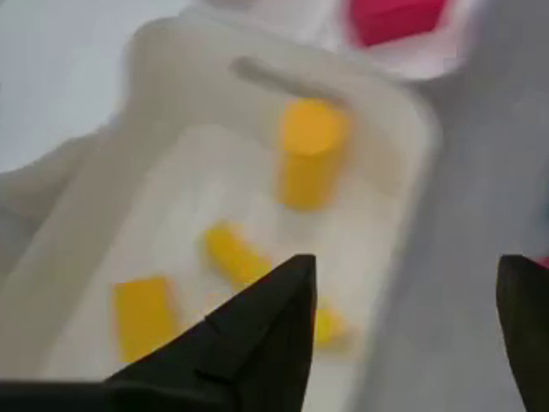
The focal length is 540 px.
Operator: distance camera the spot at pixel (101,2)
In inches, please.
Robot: 13.5 inches.
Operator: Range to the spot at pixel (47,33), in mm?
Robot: 334 millimetres.
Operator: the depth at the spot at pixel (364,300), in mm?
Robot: 269 millimetres.
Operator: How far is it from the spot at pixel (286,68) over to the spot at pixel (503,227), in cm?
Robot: 14.9 centimetres.
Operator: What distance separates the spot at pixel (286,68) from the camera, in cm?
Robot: 24.5 centimetres.
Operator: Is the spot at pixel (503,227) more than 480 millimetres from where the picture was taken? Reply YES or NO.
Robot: NO.
